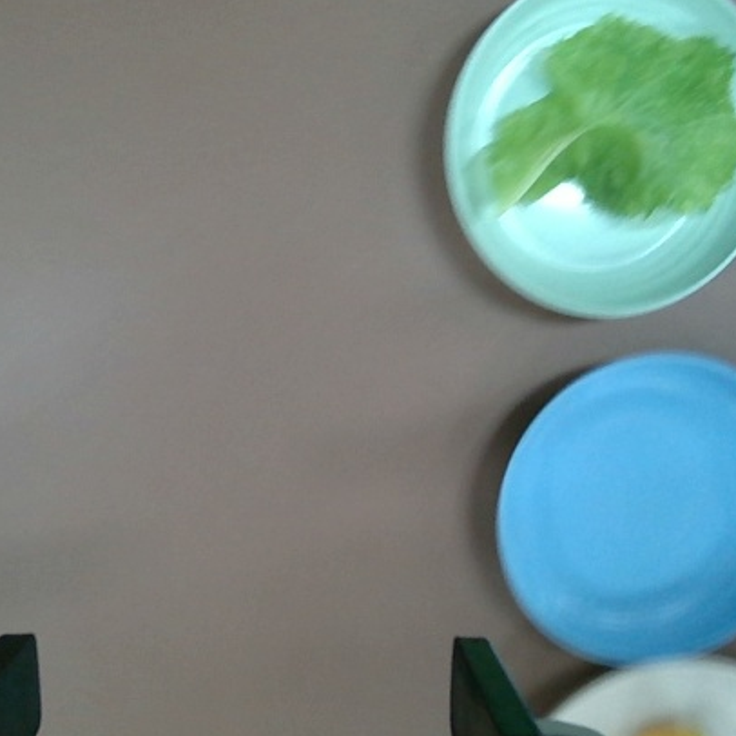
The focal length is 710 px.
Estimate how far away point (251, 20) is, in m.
0.41
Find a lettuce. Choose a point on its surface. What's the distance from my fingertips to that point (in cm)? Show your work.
Where the fingertips would meet: at (244, 676), depth ≈ 16.4 cm
Lettuce: at (628, 115), depth ≈ 40.5 cm
Ahead = object depth - fingertip depth = 40.5 - 16.4 = 24.1 cm
Right of the fingertips ≈ 20.8 cm
Down from the fingertips ≈ -23.4 cm
Total distance = √(ahead² + right² + down²) = √(24.1² + 20.8² + (-23.4)²) = 39.5 cm
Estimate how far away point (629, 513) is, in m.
0.45
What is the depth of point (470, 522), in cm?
45.8
